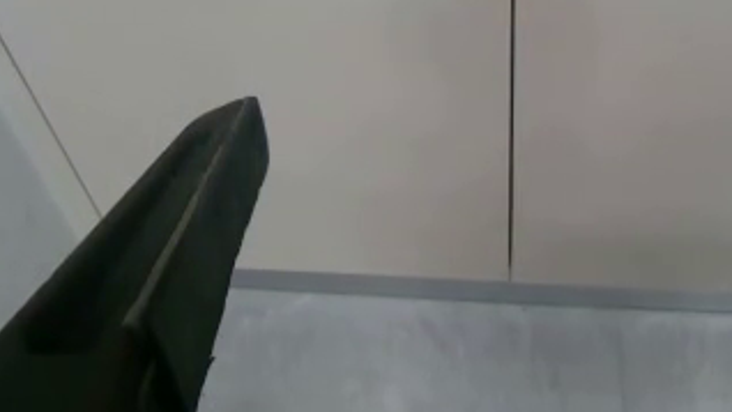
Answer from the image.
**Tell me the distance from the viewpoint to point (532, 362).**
76.6 centimetres

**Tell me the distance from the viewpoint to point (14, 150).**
68.4 centimetres

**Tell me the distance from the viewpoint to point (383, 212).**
67.5 centimetres

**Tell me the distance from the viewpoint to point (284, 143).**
63.2 centimetres

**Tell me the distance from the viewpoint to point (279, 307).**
85.1 centimetres

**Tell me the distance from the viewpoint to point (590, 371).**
75.0 centimetres

